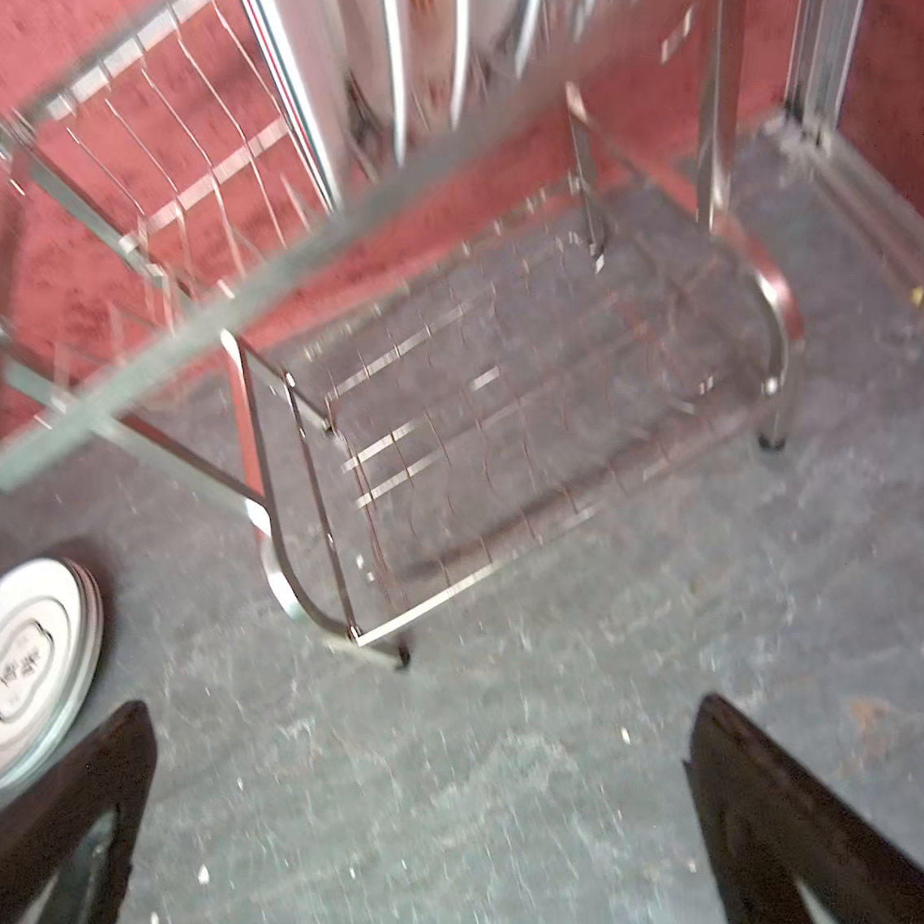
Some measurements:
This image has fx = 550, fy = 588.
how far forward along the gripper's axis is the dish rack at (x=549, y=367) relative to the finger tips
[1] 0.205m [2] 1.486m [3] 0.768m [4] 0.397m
4

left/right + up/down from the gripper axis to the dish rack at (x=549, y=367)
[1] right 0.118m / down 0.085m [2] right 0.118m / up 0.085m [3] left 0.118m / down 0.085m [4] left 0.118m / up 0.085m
1

